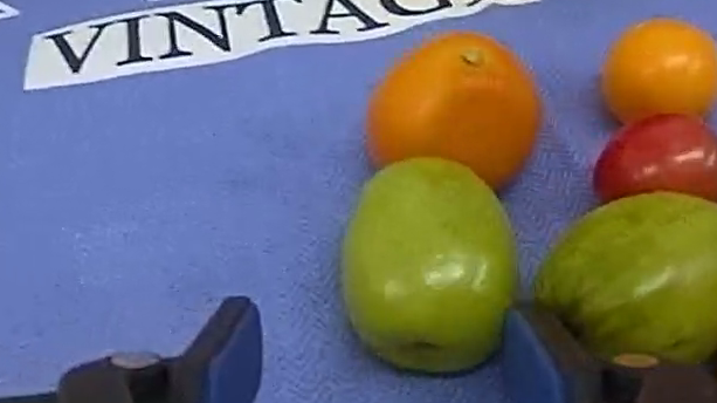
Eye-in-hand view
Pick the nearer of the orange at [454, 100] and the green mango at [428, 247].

the green mango

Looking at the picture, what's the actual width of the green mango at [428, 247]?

about 3 centimeters

